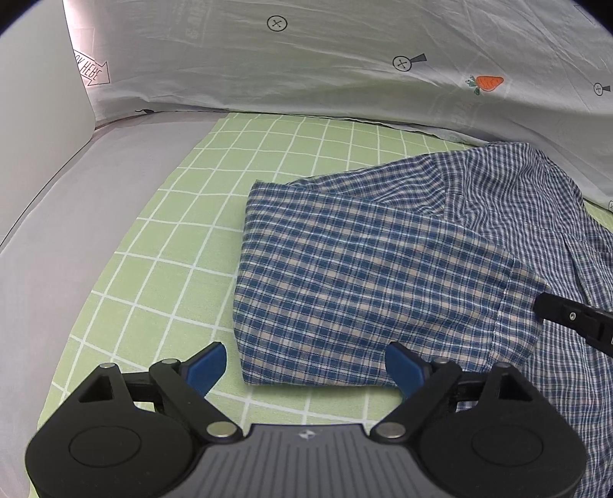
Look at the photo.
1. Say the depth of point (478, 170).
approx. 29.0 cm
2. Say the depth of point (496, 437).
approx. 4.7 cm
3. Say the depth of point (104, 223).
approx. 26.2 cm
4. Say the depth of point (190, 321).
approx. 20.4 cm
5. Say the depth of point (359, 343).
approx. 17.9 cm
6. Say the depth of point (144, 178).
approx. 30.5 cm
